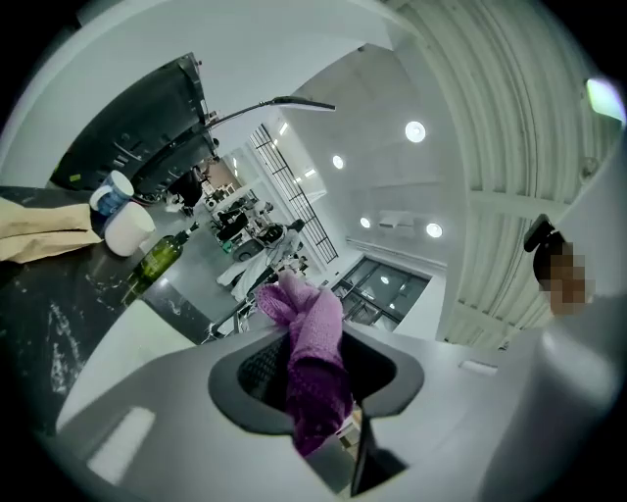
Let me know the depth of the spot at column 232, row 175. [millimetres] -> 4499 millimetres
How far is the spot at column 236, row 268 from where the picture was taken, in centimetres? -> 194.9 centimetres
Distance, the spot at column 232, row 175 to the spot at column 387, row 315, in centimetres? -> 705.3 centimetres
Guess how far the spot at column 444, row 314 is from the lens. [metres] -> 1.939 metres
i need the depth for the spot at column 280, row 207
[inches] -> 218.7 inches
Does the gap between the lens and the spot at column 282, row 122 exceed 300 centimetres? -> yes
